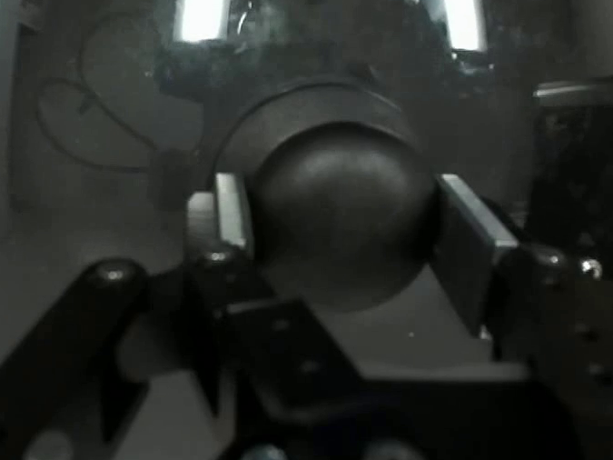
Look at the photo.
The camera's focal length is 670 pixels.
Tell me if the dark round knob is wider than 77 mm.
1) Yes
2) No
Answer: 2
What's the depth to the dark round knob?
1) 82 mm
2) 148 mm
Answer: 2
